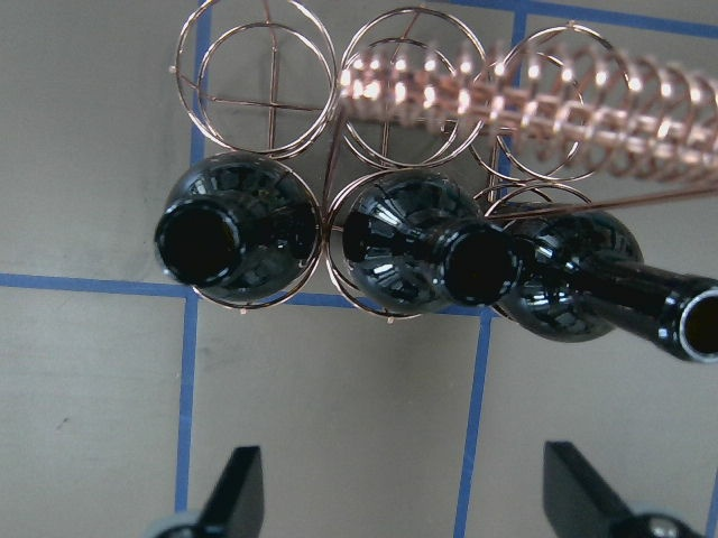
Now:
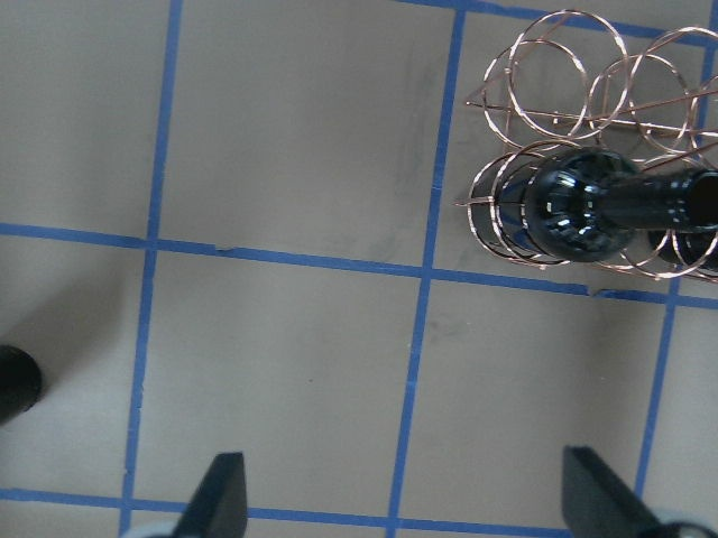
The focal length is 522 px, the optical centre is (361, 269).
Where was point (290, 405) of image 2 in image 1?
[44, 447]
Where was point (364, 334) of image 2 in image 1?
[123, 365]
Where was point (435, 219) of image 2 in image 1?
hidden
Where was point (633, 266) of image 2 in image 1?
hidden
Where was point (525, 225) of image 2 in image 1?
hidden
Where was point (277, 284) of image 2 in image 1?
[13, 311]
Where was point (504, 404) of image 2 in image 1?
[296, 435]
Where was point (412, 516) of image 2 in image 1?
out of view
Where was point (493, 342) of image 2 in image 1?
[277, 367]
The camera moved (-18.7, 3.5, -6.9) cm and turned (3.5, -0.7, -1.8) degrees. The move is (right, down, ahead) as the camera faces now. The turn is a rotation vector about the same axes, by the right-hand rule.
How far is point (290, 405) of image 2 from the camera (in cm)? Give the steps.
Same point in image 1: (44, 447)
Lens distortion: small
Without the rotation = (44, 447) rotated by (-3.5, 0.7, 1.8) degrees = (40, 472)
Disparity in x = 40 − 290 = -250 px
Pixels from centre = 40 − 361 = -321 px
Depth = (focal length × move right − pixels from centre × move ahead) ÷ disparity = (522 × (-18.7) − (-321) × (-6.9)) ÷ (-250) = (-9761.4 − 2214.9) ÷ (-250) = -11976.3 ÷ (-250) = 47.9 cm
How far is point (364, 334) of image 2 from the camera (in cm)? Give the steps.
Same point in image 1: (123, 365)
Lens distortion: small
Without the rotation = (123, 365) rotated by (-3.5, 0.7, 1.8) degrees = (124, 390)
Disparity in x = 124 − 364 = -240 px
Pixels from centre = 124 − 361 = -237 px
Depth = (focal length × move right − pixels from centre × move ahead) ÷ disparity = (522 × (-18.7) − (-237) × (-6.9)) ÷ (-240) = (-9761.4 − 1635.3) ÷ (-240) = -11396.7 ÷ (-240) = 47.5 cm
